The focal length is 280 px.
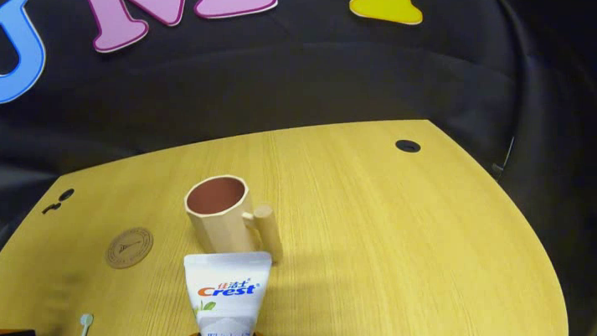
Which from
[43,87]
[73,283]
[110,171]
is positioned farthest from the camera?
[110,171]

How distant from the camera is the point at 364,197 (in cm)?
40.2

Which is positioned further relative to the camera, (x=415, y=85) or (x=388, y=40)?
(x=415, y=85)

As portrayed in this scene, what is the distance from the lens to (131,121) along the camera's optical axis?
529 mm

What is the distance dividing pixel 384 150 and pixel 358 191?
6.04 inches

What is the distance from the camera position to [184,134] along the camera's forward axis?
0.592 metres

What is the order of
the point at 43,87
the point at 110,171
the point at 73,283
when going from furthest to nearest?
1. the point at 110,171
2. the point at 43,87
3. the point at 73,283

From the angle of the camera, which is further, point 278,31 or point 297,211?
point 278,31

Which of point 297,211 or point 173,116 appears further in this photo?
point 173,116

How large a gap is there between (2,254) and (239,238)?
2.129 feet

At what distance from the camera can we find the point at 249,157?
0.541 m

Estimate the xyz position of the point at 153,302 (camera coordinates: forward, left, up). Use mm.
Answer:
(252, 169, -182)

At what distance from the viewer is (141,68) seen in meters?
0.442

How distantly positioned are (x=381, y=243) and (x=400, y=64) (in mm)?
439

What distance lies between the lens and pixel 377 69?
53.7cm

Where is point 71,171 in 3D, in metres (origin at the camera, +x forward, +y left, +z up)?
(0.587, 0.651, 0.023)

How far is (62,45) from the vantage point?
33.5cm

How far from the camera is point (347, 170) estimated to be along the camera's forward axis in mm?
467

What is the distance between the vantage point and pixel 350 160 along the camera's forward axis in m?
0.496

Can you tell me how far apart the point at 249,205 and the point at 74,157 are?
0.613m

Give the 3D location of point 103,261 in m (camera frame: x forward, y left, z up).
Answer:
(0.312, 0.298, -0.158)

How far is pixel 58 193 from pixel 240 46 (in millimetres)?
653

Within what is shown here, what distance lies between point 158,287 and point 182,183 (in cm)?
25.9
